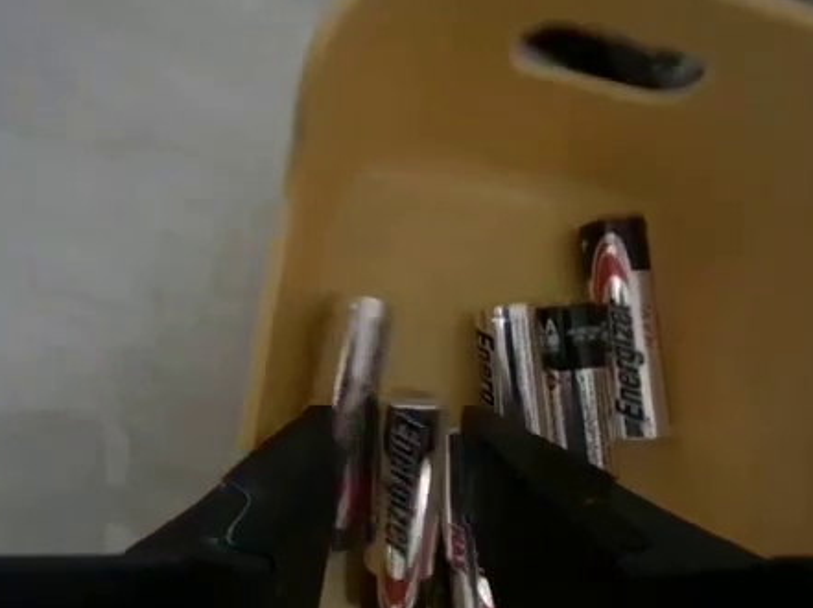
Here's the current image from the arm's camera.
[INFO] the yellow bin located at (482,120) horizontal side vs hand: right
